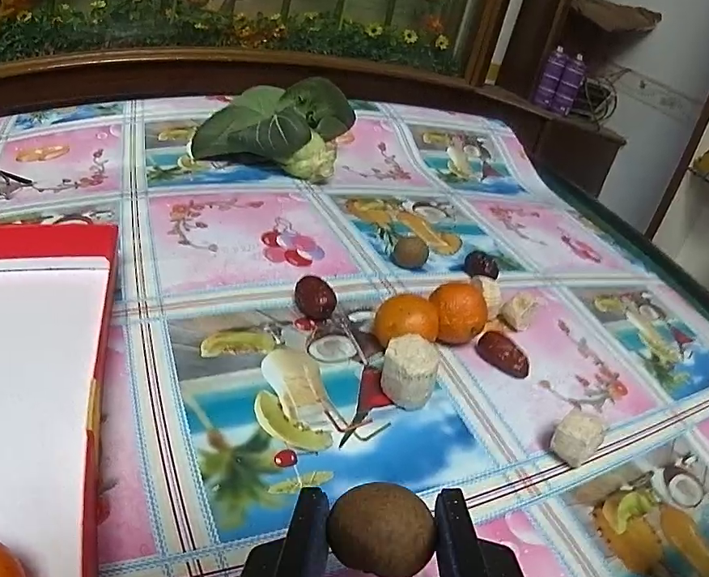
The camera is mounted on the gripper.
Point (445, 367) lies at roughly 0.24 m from the camera.
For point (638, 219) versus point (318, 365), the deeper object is point (638, 219).
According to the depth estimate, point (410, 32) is 1.25 m from the camera.
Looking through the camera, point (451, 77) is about 1.33 m away.
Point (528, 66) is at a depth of 1.41 m.
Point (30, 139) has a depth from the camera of 0.38 m.
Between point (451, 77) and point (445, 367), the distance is 1.29 m.
